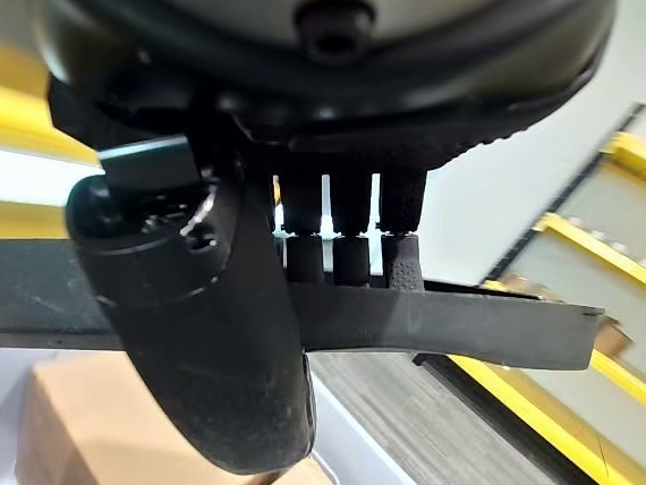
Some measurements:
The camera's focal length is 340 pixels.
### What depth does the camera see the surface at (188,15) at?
It's 4.4 centimetres away.

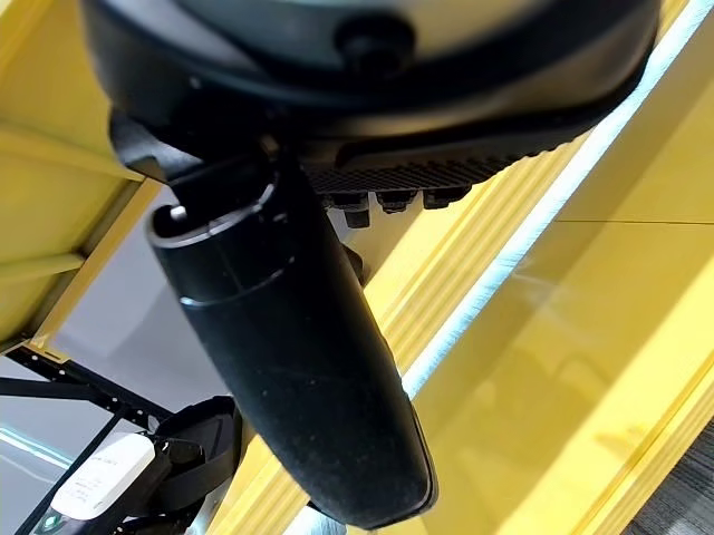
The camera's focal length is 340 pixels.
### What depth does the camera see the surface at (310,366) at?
It's 6.7 centimetres away.

